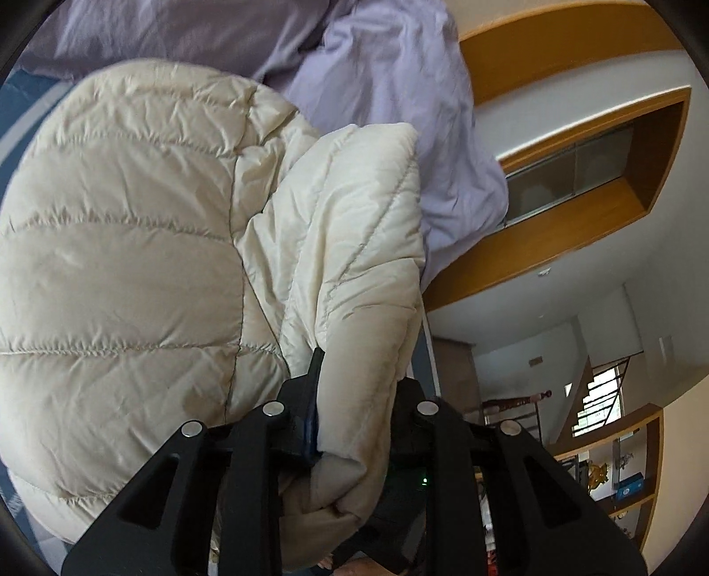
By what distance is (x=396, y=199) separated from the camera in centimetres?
10.1

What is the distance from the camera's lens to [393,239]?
0.10 metres

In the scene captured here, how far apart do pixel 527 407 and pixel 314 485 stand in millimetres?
4245

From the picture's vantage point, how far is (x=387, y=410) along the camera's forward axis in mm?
79

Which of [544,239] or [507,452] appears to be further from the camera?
[544,239]

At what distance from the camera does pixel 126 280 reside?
3.45 inches

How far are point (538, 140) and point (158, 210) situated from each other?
76.7 cm

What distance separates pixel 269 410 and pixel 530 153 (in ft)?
2.53

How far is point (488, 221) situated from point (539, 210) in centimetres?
109.6

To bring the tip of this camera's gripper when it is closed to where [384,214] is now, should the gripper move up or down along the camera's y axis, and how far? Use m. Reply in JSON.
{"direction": "up", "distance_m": 0.063}

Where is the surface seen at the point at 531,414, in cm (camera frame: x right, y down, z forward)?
(254.3, 179.6, 300.8)

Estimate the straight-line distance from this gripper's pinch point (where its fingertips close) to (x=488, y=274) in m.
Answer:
1.50

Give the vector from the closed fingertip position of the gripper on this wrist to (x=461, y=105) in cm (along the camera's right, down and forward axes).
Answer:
(16.1, -31.0, 18.9)

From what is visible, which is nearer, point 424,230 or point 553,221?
point 424,230

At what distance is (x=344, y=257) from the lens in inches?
4.01

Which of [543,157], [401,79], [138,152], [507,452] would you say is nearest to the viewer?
[507,452]

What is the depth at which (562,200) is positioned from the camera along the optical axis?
1206 mm

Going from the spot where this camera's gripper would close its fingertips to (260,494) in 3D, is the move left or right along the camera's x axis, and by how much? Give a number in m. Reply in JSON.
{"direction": "left", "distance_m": 0.019}

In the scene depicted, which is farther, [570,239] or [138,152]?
[570,239]

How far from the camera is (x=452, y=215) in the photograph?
1.629 ft

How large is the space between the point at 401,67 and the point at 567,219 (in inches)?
58.54

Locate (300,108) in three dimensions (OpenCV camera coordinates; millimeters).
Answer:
(-65, -219, 275)

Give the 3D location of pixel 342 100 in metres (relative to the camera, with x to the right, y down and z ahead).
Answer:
(-0.014, -0.228, 0.272)

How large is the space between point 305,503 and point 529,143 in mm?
778

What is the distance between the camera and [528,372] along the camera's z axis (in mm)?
3101

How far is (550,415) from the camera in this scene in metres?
2.84

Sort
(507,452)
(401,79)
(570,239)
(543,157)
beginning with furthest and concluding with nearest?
(570,239), (543,157), (401,79), (507,452)
